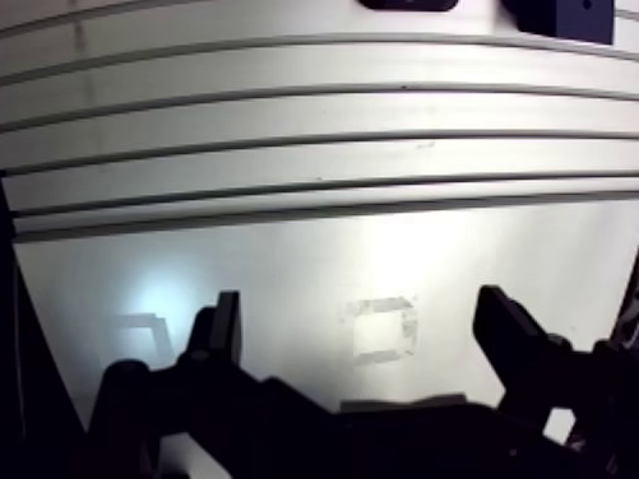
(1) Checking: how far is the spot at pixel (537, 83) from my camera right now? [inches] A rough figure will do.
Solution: 19 in.
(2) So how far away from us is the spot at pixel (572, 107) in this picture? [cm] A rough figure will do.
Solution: 49 cm.
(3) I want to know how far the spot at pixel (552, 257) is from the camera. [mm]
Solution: 571 mm.
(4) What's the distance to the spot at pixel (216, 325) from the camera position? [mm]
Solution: 138 mm.
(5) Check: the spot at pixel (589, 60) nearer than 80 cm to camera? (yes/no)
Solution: Yes.
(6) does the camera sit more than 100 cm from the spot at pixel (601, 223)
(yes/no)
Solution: No.
